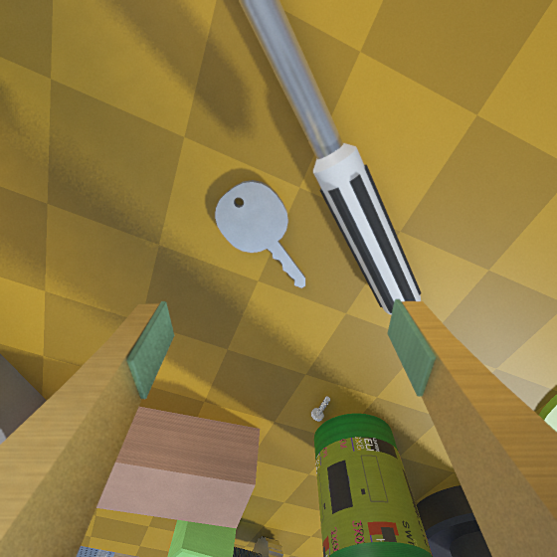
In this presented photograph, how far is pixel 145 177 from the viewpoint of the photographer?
114 mm

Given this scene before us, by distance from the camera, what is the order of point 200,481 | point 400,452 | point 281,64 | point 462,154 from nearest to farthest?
point 281,64 → point 462,154 → point 200,481 → point 400,452

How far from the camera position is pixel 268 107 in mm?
102

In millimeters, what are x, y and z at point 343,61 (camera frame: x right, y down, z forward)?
(21, -69, 95)

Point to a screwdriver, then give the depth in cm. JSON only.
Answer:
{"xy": [335, 163], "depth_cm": 9.5}

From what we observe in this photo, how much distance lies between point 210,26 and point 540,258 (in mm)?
153

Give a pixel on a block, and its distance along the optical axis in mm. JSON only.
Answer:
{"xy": [184, 468], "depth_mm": 159}

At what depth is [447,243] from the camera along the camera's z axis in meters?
0.12

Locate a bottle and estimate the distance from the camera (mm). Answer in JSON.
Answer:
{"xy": [365, 491], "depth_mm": 144}

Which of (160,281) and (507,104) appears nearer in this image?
(507,104)

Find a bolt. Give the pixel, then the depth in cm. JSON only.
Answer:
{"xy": [318, 412], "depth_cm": 17.3}

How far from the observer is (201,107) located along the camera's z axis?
0.10 m

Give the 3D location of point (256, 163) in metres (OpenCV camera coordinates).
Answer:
(-0.008, -0.043, 0.111)

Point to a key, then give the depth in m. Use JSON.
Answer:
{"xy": [257, 223], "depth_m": 0.119}

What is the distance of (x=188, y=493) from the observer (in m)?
0.17

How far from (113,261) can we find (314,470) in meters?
0.19

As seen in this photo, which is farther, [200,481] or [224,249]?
[200,481]

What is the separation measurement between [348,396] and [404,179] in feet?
0.40

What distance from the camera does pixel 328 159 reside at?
96mm

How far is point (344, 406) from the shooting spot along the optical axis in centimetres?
17.7

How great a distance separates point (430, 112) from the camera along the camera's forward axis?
0.333ft

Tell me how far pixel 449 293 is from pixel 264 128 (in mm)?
107
